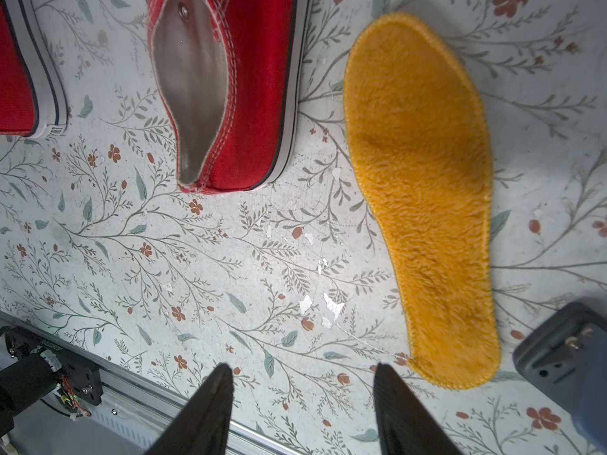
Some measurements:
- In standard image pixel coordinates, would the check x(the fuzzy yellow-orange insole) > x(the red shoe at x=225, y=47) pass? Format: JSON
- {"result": "yes"}
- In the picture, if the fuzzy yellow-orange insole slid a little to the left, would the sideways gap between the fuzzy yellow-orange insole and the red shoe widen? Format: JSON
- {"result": "no"}
